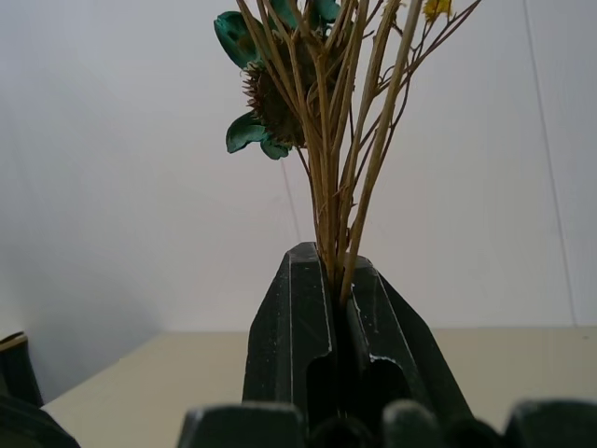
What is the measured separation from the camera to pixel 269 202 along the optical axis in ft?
2.188

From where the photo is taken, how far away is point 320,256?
0.079 m

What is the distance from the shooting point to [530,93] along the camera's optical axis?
461mm

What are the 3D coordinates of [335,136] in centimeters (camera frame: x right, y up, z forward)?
(0.9, 1.8, 8.0)

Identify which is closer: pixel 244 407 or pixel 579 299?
pixel 244 407

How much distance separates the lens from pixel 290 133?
0.099 meters

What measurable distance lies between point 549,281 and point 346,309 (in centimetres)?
55.7

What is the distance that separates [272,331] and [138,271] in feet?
2.910

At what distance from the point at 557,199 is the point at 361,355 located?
532mm

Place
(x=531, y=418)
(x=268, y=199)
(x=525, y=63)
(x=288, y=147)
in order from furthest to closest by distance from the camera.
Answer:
(x=268, y=199) → (x=525, y=63) → (x=288, y=147) → (x=531, y=418)

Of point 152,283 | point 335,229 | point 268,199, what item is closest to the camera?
point 335,229

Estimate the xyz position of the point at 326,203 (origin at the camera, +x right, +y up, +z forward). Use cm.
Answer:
(0.7, 0.4, 7.8)

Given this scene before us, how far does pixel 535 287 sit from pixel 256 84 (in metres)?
0.558

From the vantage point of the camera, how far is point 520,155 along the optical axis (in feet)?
1.580

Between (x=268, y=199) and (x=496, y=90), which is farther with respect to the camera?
(x=268, y=199)

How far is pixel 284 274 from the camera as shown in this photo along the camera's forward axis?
0.245ft

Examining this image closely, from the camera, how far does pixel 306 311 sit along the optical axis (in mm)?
65

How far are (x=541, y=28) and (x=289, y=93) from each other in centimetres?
50.4

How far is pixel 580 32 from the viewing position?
0.427m

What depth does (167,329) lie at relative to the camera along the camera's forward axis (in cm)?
86.9

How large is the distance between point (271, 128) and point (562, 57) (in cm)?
50.1

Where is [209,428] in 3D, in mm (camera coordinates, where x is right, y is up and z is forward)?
(-11, -26, 46)
